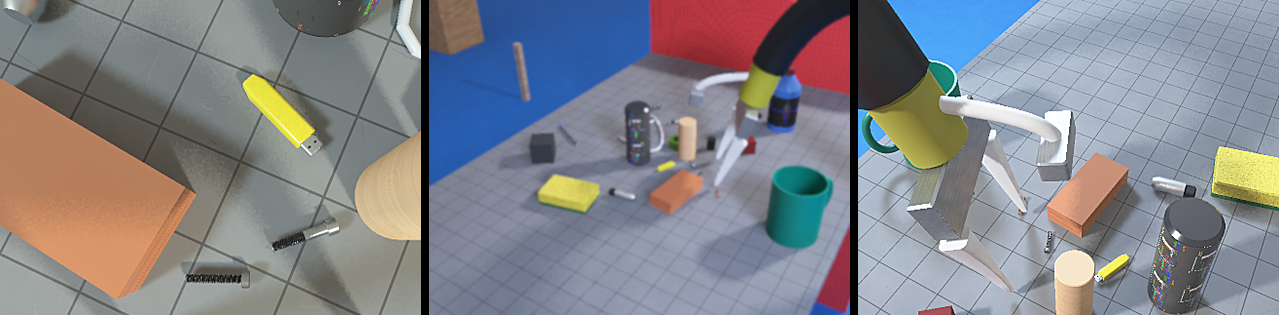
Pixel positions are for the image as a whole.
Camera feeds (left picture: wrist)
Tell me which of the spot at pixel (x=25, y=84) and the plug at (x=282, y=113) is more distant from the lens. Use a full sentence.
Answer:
Comparing the plug at (x=282, y=113) and the spot at pixel (x=25, y=84), the more distant object is the spot at pixel (x=25, y=84).
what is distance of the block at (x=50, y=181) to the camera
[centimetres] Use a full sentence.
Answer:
The block at (x=50, y=181) sits 15.5 centimetres from the camera.
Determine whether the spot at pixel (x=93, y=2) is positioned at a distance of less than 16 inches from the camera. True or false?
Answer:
True.
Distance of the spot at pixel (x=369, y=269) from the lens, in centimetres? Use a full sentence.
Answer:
From the viewpoint of this photo, the spot at pixel (x=369, y=269) is 15.4 centimetres away.
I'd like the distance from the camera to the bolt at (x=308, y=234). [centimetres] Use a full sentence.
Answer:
The bolt at (x=308, y=234) is at a depth of 15.5 centimetres.
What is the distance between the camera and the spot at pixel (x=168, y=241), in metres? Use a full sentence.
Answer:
The estimated depth of the spot at pixel (x=168, y=241) from the camera is 0.169 metres.
